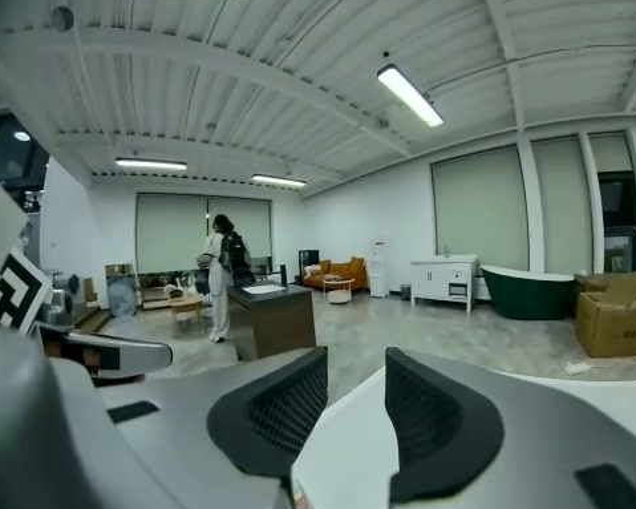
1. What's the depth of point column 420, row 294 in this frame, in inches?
roughly 114.5in
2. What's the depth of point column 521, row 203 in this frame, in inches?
roughly 79.4in
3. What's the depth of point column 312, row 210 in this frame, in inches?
roughly 234.3in
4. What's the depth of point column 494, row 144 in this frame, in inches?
roughly 86.2in
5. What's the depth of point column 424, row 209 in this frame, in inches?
roughly 130.1in
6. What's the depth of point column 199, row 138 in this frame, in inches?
roughly 113.2in
